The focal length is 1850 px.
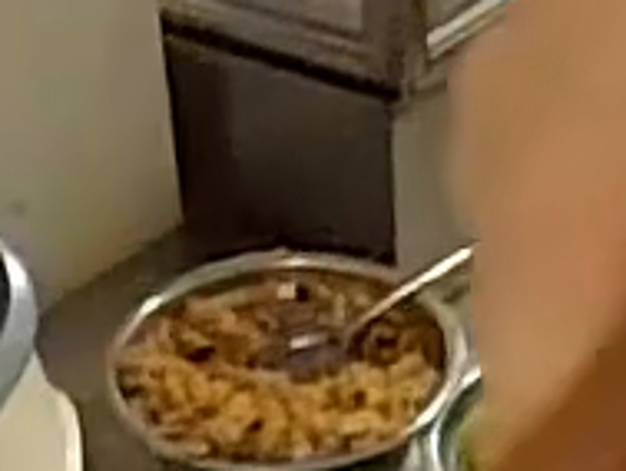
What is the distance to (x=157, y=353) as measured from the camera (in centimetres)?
94.0

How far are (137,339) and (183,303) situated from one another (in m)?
0.04

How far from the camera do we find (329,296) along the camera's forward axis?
3.248 ft

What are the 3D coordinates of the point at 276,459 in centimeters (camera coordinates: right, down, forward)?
(-1.7, 10.4, 86.7)

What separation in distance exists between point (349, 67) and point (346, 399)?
10.80 inches

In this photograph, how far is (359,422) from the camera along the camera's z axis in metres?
0.87

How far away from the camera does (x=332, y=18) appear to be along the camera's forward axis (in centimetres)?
110.0

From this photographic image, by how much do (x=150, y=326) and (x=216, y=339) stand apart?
0.125 ft

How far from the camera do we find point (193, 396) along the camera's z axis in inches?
35.89

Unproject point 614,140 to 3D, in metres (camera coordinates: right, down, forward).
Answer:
(0.033, -0.010, 0.207)

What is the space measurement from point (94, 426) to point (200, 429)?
2.03 inches

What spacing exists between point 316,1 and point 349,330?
0.22 m

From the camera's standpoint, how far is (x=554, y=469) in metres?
0.20

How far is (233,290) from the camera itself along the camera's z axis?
0.99m

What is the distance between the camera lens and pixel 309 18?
1107 millimetres

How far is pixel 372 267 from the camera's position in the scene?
985mm

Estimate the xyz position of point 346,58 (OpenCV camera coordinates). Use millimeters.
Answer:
(19, -105, 1103)
